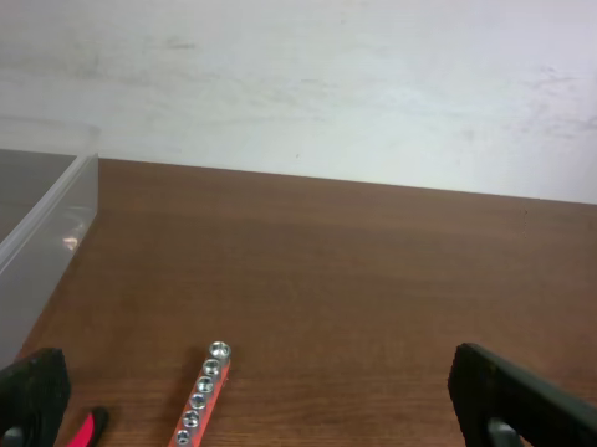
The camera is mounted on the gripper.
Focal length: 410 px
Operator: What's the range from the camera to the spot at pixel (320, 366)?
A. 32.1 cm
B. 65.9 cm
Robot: A
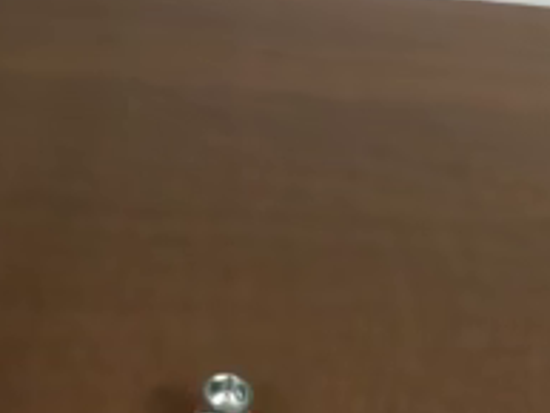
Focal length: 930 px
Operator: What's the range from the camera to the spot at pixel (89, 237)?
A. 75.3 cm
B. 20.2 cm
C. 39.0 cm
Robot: C
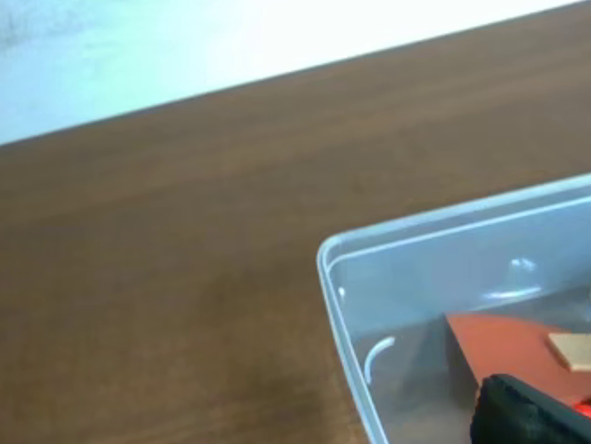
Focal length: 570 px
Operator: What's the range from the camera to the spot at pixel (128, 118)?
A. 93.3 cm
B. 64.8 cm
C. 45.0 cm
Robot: B
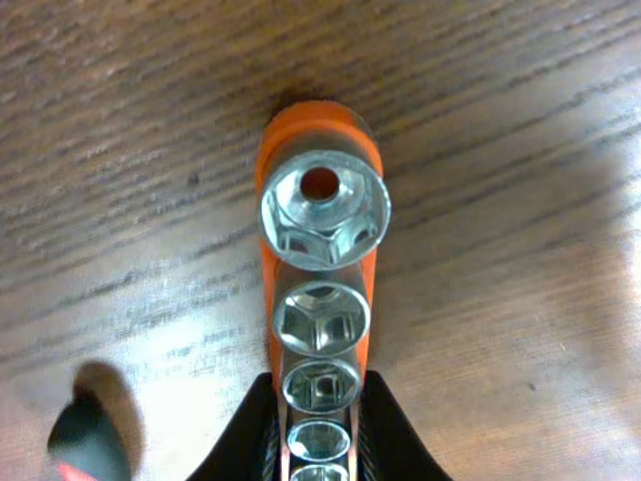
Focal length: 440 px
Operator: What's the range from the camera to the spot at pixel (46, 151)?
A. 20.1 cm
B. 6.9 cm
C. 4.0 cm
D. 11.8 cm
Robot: B
